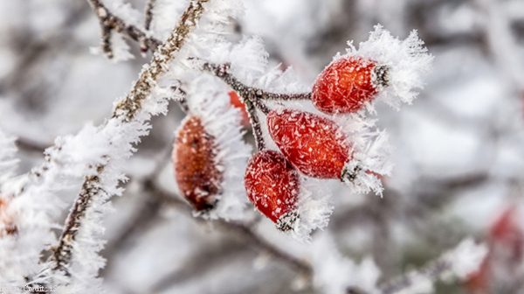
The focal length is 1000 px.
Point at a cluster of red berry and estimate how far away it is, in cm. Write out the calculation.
Pixel: (291, 140)
Opposite edges: (184, 196), (387, 84)
Apparent size = √((387 - 184)² + (196 - 84)²) = 232 px
Real size ≈ 3.8 cm
Depth = focal length · real size / apparent size = 1000 · 3.8 / 232 = 16.4 cm
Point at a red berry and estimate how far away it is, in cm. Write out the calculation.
Pixel: (196, 164)
Opposite edges: (189, 117), (203, 209)
Apparent size = √((203 - 189)² + (209 - 117)²) = 93 px
Real size ≈ 1.8 cm
Depth = focal length · real size / apparent size = 1000 · 1.8 / 93 = 19.4 cm
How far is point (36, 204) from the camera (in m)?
0.148
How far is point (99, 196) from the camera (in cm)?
16.1
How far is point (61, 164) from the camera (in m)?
0.153
